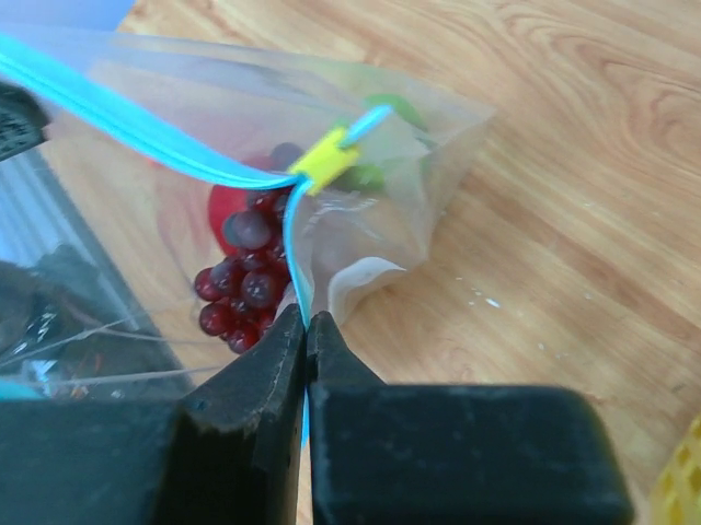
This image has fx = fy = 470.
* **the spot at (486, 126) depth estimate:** 33.0 centimeters.
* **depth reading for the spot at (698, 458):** 19.5 centimeters.
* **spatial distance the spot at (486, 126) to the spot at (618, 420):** 20.1 centimeters.
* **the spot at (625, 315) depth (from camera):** 27.6 centimeters.
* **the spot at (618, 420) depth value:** 26.8 centimeters.
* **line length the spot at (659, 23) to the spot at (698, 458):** 25.6 centimeters.
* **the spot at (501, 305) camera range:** 30.4 centimeters.
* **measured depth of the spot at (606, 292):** 28.2 centimeters.
